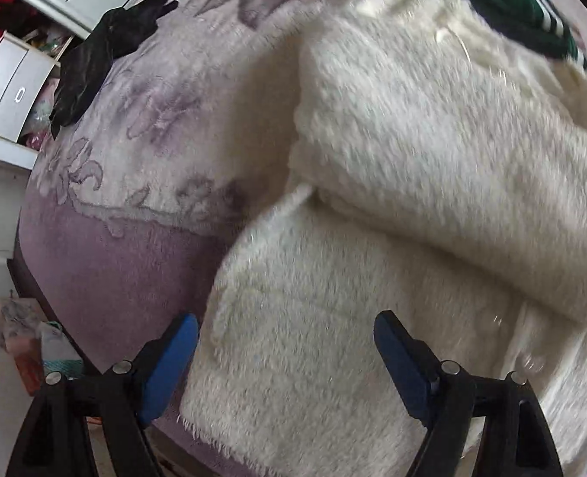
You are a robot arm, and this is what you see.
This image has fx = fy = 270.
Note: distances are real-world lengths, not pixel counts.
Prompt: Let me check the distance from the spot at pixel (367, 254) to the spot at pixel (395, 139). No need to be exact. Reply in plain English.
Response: approx 0.08 m

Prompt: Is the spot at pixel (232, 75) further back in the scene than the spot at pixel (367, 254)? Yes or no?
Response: Yes

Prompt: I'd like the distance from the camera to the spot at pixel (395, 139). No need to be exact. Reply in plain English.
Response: Roughly 0.17 m from the viewpoint.

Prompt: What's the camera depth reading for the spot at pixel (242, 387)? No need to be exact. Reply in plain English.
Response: I'd estimate 0.18 m.

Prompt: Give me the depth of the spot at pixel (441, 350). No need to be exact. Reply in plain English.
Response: Somewhere near 0.16 m.

